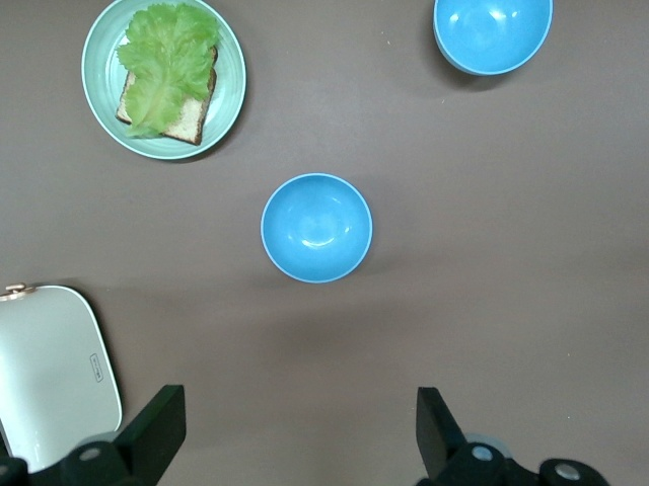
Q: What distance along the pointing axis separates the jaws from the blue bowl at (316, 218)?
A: 351 millimeters
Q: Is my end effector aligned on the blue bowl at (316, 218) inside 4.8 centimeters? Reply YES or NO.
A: NO
